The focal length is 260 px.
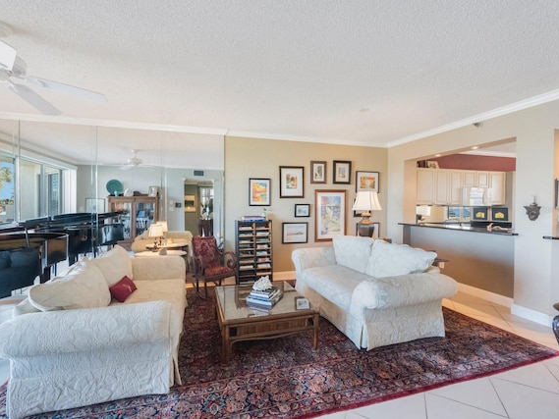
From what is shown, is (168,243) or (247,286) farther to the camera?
(168,243)

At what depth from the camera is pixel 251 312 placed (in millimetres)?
2259

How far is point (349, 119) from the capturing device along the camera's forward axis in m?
3.81

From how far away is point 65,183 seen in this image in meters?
3.80

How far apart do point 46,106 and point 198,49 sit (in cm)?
146

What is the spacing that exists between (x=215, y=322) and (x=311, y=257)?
1.46 m

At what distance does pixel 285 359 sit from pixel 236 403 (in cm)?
61

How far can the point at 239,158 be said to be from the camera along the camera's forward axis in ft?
14.7

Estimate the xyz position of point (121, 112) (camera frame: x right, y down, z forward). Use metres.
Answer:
(-2.16, -1.33, 3.42)

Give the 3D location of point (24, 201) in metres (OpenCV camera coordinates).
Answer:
(-3.66, -0.11, 3.51)

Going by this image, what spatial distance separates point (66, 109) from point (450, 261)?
602cm

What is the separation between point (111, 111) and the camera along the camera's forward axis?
338cm

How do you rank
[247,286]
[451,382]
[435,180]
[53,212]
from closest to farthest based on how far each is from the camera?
[451,382], [247,286], [53,212], [435,180]

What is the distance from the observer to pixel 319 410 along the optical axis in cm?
170

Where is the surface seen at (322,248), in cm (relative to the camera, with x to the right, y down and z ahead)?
(60, 55, 371)

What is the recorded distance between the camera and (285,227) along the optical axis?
4728mm

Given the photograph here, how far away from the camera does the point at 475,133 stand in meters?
3.85

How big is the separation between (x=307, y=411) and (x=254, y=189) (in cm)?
336

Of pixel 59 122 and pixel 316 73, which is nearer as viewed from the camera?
pixel 316 73

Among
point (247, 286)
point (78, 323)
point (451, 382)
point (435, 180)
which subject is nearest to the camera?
point (78, 323)

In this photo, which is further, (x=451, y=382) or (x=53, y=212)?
(x=53, y=212)

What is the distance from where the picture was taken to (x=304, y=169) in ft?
15.7

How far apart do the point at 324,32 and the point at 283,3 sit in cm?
42
